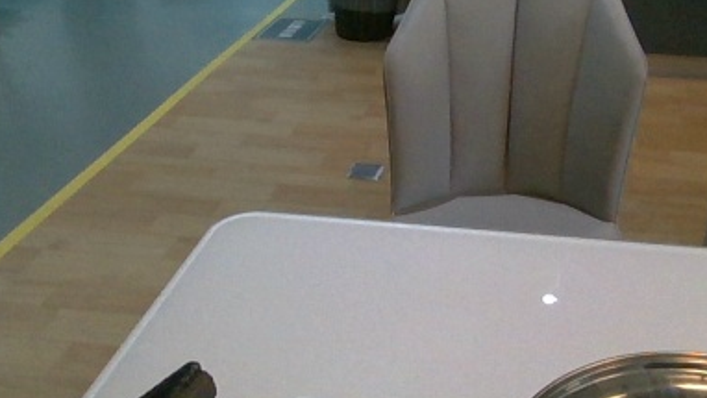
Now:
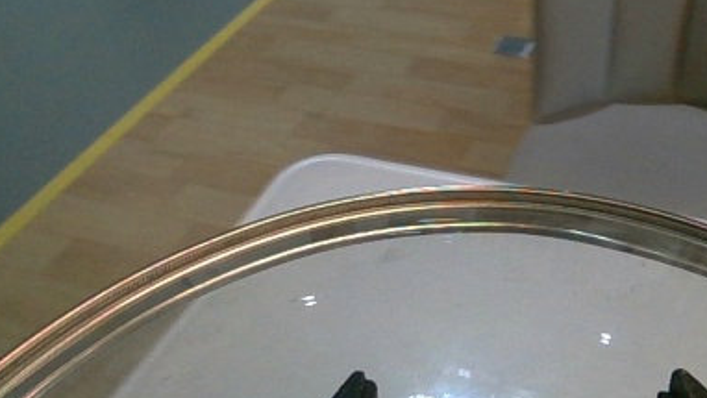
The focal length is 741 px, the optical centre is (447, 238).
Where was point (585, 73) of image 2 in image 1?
[433, 172]
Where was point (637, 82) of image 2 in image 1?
[475, 179]
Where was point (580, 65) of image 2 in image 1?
[428, 166]
